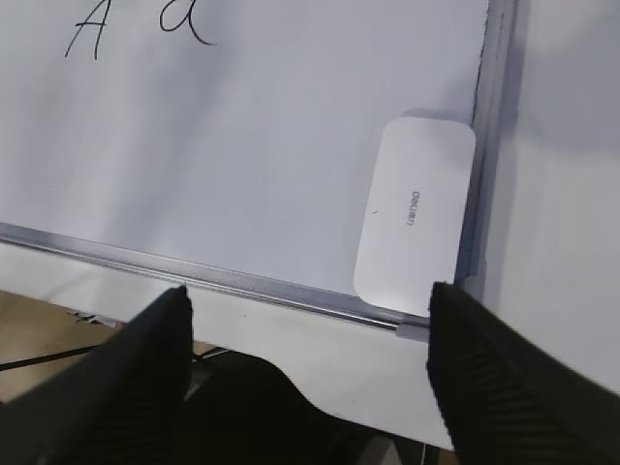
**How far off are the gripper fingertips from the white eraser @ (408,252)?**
About 192 mm

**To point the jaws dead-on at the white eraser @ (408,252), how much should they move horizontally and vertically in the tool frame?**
67 mm right; 74 mm down

